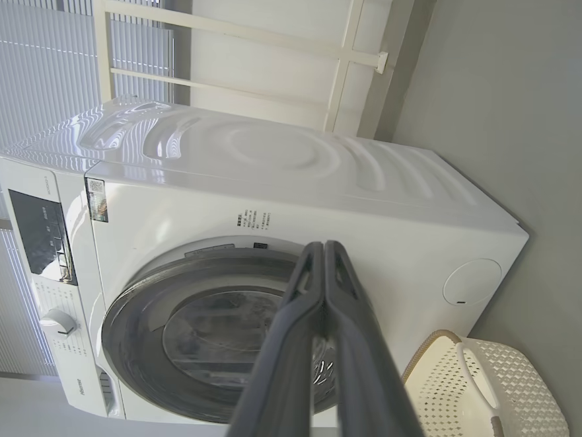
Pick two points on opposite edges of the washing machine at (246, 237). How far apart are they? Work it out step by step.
Real span ≈ 75.3 cm
Endpoints: (35, 302), (458, 173)
Apparent span = sqrt((458 - 35)^2 + (302 - 173)^2) = 442 px
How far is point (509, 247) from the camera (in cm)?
50.5
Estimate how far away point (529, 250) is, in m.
0.521
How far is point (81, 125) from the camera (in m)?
0.486
